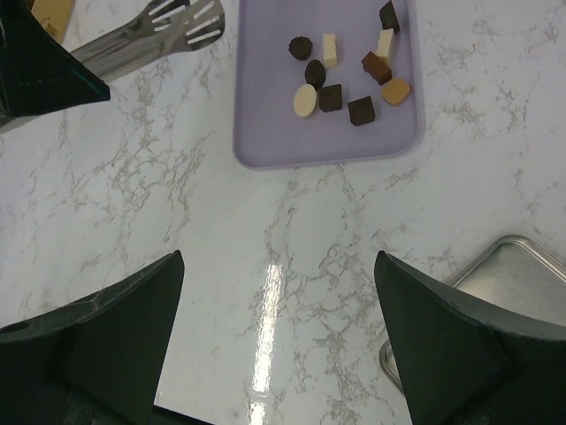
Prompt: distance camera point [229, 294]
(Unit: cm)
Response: 41.0 cm

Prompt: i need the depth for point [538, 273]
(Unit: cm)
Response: 31.5 cm

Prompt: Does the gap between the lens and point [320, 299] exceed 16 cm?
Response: yep

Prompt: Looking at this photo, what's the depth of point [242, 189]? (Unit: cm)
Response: 43.2 cm

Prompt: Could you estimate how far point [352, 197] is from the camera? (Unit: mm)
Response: 387 mm

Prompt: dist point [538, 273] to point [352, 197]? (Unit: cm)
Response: 18.8 cm

